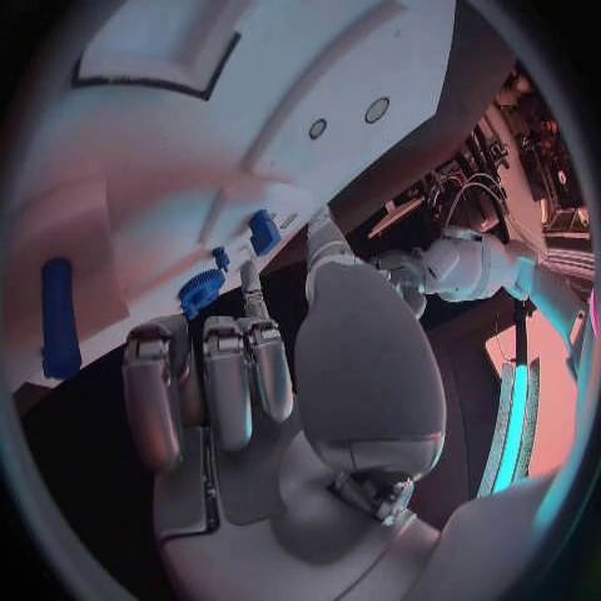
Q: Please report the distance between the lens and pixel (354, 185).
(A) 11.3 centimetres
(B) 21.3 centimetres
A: (B) 21.3 centimetres
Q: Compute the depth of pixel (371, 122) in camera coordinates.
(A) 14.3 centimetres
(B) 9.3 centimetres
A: (B) 9.3 centimetres
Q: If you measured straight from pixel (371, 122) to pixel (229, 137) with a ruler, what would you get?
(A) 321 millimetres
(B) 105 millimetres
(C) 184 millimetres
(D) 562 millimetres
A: (B) 105 millimetres
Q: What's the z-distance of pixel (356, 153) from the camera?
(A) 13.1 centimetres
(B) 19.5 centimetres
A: (A) 13.1 centimetres
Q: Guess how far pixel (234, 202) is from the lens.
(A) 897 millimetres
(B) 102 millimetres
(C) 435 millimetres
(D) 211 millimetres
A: (B) 102 millimetres
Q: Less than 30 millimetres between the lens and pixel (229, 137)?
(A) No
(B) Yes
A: (A) No
